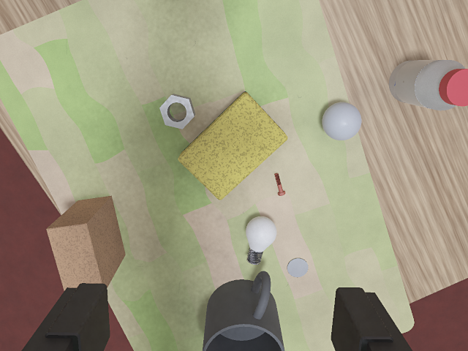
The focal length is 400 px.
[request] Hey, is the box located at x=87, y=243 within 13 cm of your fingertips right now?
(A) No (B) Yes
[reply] A
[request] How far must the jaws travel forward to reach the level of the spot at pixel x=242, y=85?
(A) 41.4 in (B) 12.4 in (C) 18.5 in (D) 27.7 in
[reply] B
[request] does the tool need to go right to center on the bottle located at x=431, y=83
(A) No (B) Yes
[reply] B
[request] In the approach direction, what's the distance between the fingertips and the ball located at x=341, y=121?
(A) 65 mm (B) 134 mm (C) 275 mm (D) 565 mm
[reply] C
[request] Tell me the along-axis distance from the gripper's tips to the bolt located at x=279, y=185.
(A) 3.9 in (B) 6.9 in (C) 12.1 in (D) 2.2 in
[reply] C
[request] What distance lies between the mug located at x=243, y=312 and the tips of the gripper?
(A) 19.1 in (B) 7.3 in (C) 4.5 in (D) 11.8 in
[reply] D
